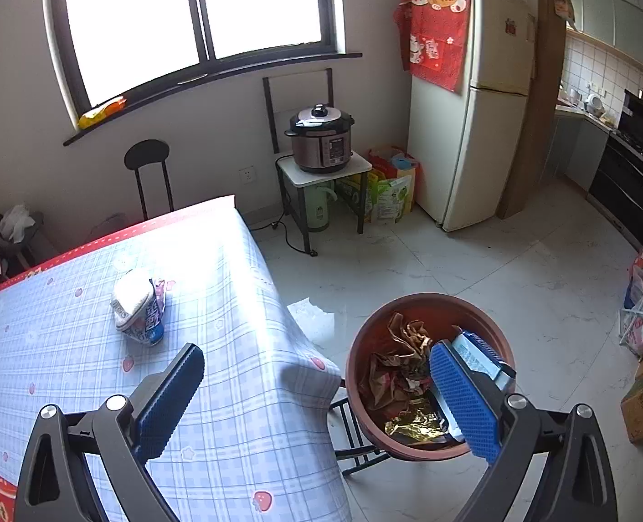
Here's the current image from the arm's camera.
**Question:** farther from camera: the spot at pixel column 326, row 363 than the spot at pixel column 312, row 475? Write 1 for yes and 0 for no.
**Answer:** 1

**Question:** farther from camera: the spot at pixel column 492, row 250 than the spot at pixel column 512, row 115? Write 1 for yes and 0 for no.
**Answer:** 1

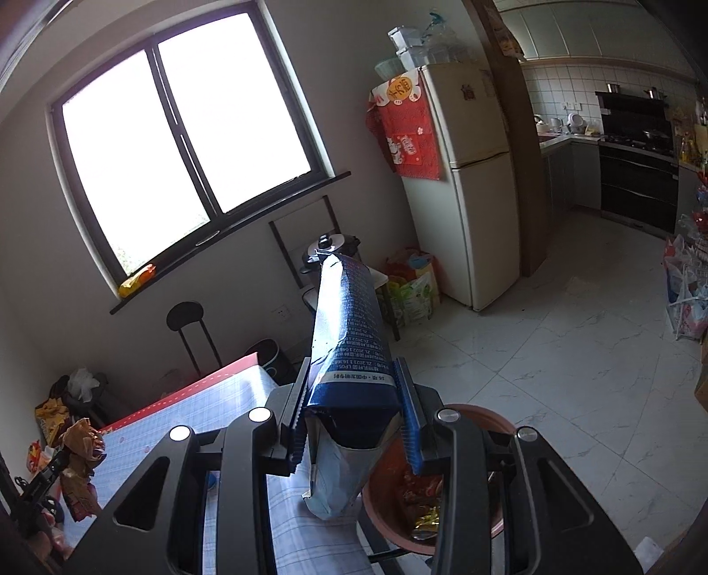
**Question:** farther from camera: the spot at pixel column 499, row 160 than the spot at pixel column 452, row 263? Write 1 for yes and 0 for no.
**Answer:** 0

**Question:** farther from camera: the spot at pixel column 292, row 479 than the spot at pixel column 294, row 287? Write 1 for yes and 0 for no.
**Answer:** 0

